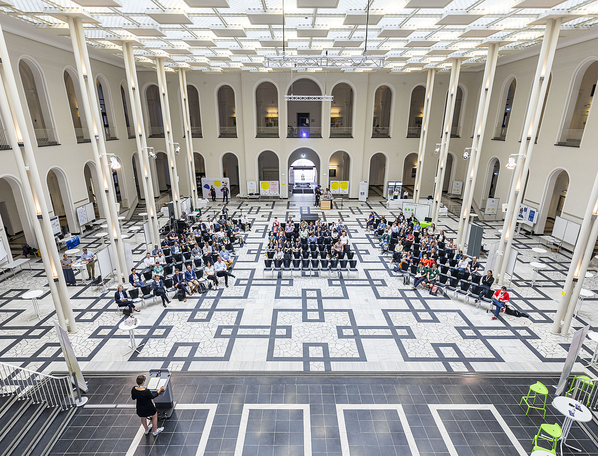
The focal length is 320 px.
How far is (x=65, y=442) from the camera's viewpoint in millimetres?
6133

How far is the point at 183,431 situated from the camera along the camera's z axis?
637 cm

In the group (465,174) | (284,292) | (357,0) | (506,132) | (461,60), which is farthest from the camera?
(465,174)

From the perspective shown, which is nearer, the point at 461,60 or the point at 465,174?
the point at 461,60

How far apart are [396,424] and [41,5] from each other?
45.0 ft

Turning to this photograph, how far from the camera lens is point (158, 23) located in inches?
407

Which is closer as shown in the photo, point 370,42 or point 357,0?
point 357,0

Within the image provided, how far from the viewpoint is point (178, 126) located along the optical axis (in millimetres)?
24688

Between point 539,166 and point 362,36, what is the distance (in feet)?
40.1

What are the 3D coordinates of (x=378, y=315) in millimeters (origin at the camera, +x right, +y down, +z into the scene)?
(2543, 2781, 10195)

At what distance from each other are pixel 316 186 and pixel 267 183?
4.13 meters

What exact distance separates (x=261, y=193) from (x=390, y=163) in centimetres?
1045

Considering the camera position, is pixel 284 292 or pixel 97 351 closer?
pixel 97 351

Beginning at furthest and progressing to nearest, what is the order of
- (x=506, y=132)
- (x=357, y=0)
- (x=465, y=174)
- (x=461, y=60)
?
(x=465, y=174), (x=506, y=132), (x=461, y=60), (x=357, y=0)

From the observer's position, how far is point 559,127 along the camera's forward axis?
1589 centimetres

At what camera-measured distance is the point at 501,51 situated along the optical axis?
1506cm

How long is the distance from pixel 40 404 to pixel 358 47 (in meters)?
15.3

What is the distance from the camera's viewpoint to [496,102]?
21.0 m

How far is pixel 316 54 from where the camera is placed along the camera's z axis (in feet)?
49.0

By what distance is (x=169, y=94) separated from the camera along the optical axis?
24.1 meters

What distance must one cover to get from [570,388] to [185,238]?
13983 mm

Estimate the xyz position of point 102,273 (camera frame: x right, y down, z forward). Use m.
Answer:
(-7.22, 1.67, 11.77)

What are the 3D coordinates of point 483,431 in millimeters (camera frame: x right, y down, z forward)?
(3657, 4053, 6367)
